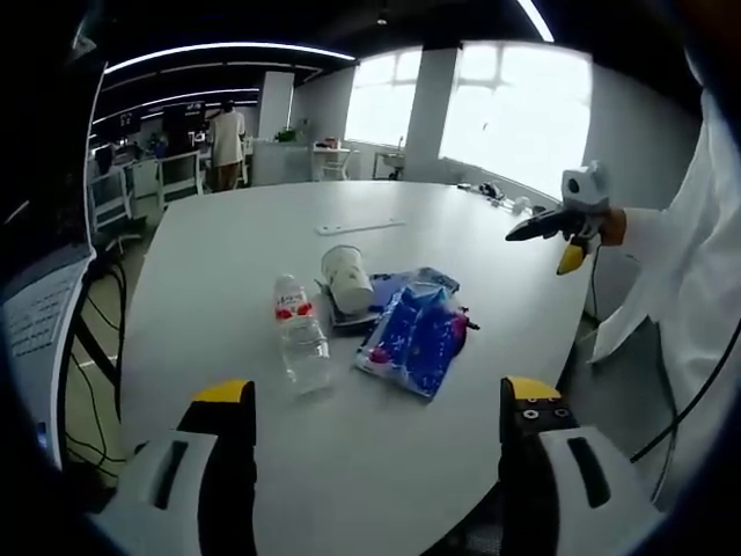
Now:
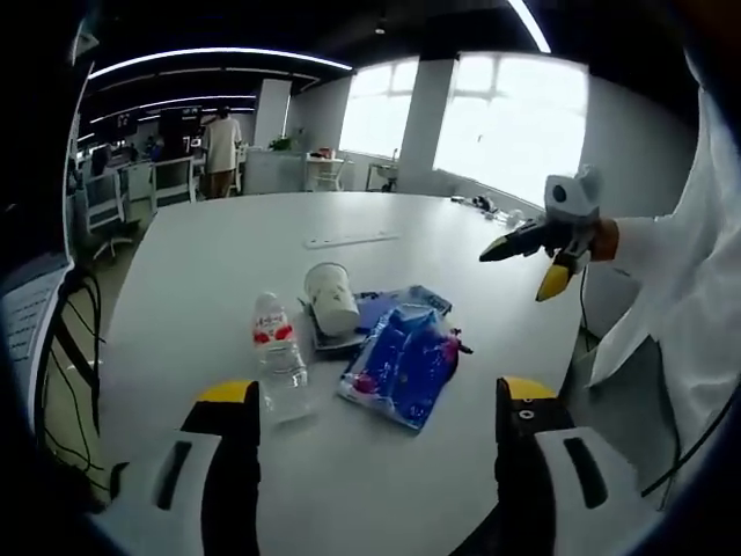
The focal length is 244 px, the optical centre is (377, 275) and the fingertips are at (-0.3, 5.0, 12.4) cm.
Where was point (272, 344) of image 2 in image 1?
[295, 319]
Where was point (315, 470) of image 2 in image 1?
[334, 438]
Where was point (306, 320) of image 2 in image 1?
[323, 299]
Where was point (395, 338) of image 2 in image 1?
[407, 314]
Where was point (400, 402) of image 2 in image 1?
[413, 371]
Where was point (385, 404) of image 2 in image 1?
[400, 373]
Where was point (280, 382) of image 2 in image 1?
[304, 354]
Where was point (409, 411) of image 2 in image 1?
[421, 382]
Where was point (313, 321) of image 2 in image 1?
[330, 300]
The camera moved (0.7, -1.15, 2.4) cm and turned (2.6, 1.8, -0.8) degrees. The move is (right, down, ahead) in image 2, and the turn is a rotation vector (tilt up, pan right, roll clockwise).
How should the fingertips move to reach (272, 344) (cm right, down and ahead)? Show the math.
Same point in image 1: (295, 319)
Lens distortion: too large to triangulate
Depth by eye ≈ 22.6 cm
Right of the camera ≈ -10.7 cm
Down from the camera ≈ 7.0 cm
From the fingertips = (right, down, depth) - fingertips = (-10.7, 7.0, 22.6) - (-0.3, 5.0, 12.4) = (-10.4, 2.0, 10.2) cm
Would closing now pinch that exact spot? no
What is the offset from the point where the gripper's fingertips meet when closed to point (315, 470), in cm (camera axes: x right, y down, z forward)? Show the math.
Same point in image 1: (334, 438)
Lens distortion: too large to triangulate
Depth by eye ≈ 16.4 cm
Right of the camera ≈ -5.6 cm
Down from the camera ≈ 17.8 cm
From the fingertips = (right, down, depth) - fingertips = (-5.6, 17.8, 16.4) - (-0.3, 5.0, 12.4) = (-5.3, 12.8, 4.0) cm
Would closing now pinch that exact spot? no
